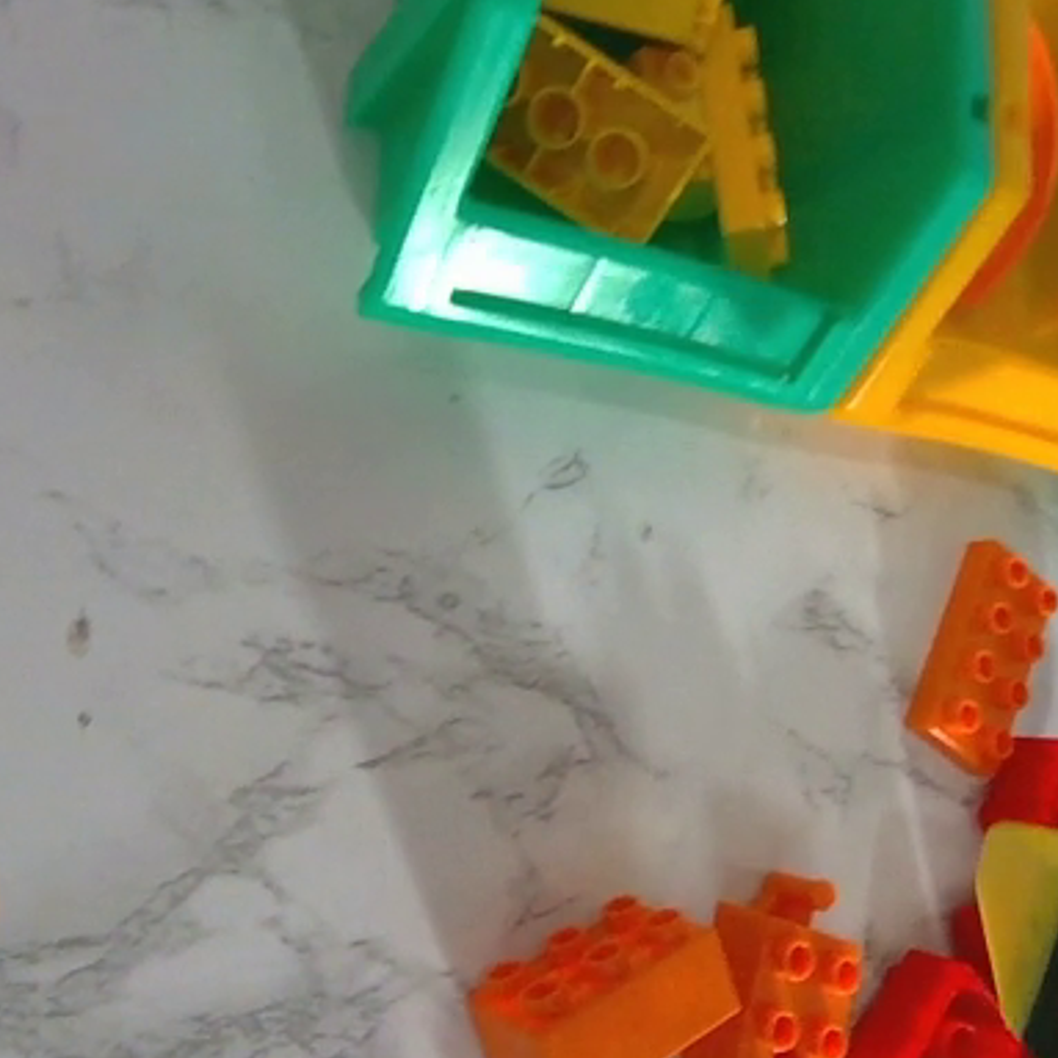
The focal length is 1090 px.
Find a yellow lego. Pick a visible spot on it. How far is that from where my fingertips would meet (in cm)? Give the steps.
Where the fingertips would meet: at (526, 862), depth ≈ 9.5 cm
Yellow lego: at (589, 136), depth ≈ 23.8 cm
Ahead = object depth - fingertip depth = 23.8 - 9.5 = 14.3 cm
Right of the fingertips ≈ 1.5 cm
Down from the fingertips ≈ -11.5 cm
Total distance = √(ahead² + right² + down²) = √(14.3² + 1.5² + (-11.5)²) = 18.4 cm
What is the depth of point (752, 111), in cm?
26.0
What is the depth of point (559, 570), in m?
0.26
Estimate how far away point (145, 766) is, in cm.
21.0
